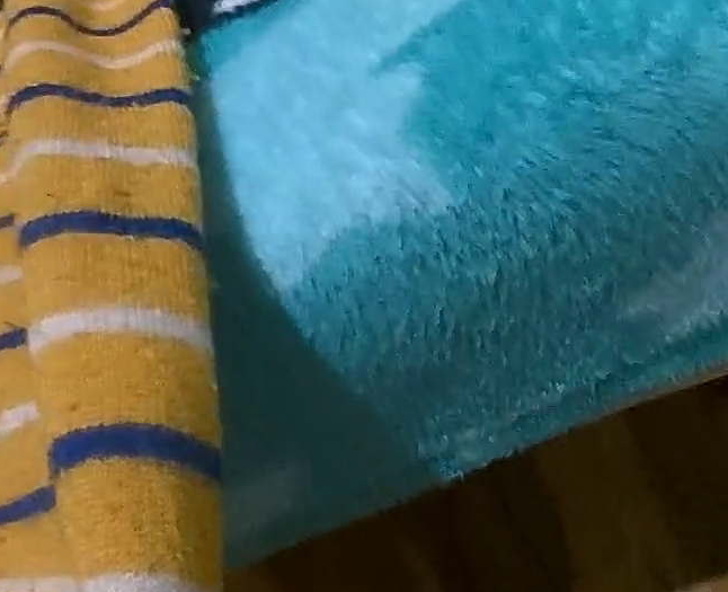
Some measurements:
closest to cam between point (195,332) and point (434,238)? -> point (195,332)
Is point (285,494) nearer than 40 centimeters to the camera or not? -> yes
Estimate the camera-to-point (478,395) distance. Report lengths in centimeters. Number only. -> 16.5
